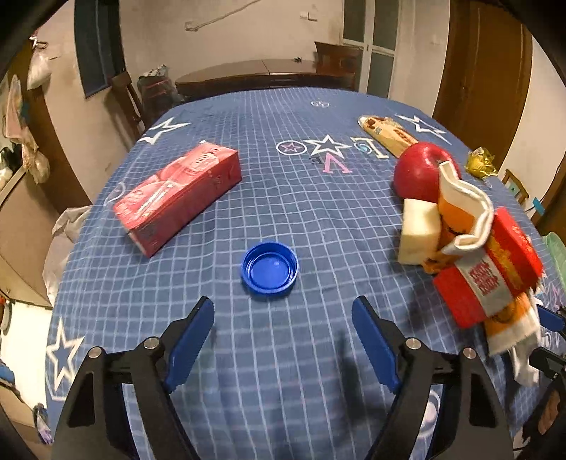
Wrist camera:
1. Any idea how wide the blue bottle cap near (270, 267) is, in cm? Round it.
4 centimetres
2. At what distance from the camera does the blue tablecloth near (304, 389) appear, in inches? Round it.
4 inches
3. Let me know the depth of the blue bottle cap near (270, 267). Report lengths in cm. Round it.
16 centimetres
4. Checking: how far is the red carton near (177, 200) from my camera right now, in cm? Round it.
17 centimetres
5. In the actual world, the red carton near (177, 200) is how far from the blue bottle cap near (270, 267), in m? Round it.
0.10 metres
